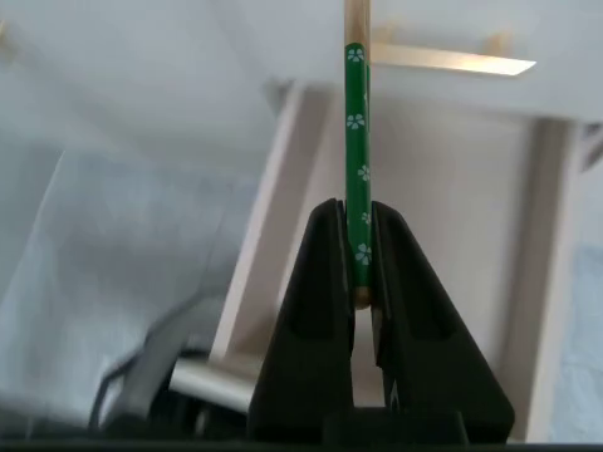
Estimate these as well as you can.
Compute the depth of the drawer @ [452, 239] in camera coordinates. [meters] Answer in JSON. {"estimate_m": 0.574}
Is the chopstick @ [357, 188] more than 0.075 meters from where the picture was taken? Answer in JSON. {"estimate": true}
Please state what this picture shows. The picture shows a dark gripper holding a thin stick with a green floral pattern above an open, pale drawer.
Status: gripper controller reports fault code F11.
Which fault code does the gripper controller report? The gripper controller reports fault code F11.
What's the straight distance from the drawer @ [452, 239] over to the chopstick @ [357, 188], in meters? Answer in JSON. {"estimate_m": 0.495}
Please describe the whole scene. The dark jaws of a gripper hold a slender stick with a green section decorated with small white flowers. Behind it, out of focus, is an open, pale drawer that appears empty, with a gold-coloured bar handle on its white front. A pale grey-blue surface and some blurry dark shapes lie to the left.
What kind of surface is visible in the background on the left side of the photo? A blurry, pale grey-blue surface is visible there.
